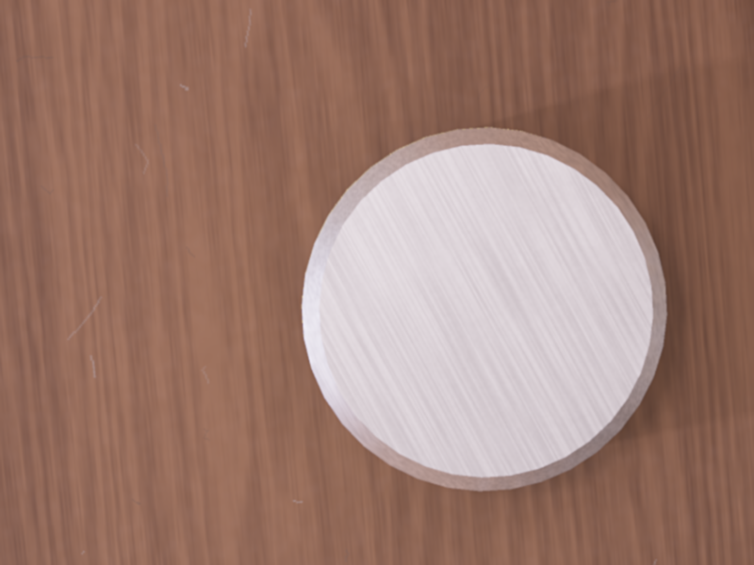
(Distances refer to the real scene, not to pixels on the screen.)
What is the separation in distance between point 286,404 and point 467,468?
5.7 cm

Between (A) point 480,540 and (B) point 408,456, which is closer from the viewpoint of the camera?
(B) point 408,456

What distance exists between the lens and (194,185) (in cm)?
36.4

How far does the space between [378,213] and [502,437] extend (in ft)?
0.20

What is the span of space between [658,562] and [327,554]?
8.5 centimetres

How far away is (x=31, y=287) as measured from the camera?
14.39 inches

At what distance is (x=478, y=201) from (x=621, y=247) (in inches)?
1.36

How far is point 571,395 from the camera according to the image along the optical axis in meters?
0.33

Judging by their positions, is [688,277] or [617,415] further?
[688,277]

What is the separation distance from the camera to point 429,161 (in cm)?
32.9

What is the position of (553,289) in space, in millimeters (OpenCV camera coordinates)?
(41, 2, 331)

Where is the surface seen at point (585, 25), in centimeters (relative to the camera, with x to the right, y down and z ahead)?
(5.3, -6.5, 36.3)

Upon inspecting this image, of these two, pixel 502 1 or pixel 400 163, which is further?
pixel 502 1

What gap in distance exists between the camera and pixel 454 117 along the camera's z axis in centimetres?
36.4

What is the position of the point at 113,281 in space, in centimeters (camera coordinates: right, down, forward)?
(-6.7, 0.0, 36.6)

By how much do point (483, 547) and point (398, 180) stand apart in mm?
102

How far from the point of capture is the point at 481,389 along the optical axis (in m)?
0.33

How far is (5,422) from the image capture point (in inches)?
14.46

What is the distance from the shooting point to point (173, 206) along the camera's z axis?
0.36 metres

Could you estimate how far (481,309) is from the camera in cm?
33.1

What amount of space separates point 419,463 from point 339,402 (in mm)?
23
